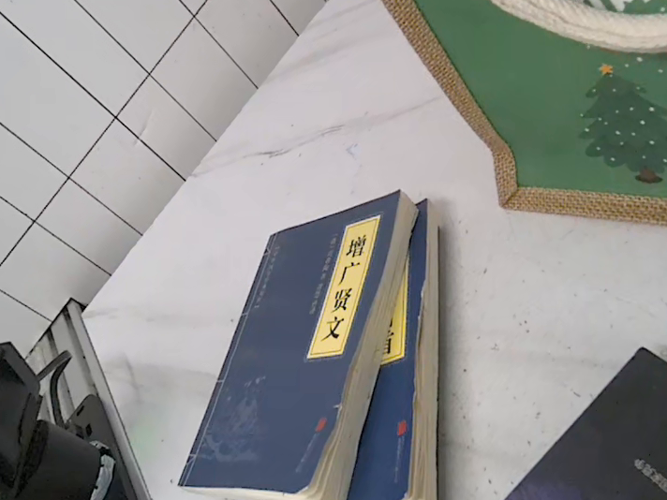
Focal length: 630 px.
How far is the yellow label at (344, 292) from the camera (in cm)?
39.7
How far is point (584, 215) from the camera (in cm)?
34.1
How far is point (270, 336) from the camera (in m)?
0.412
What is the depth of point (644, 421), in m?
0.253
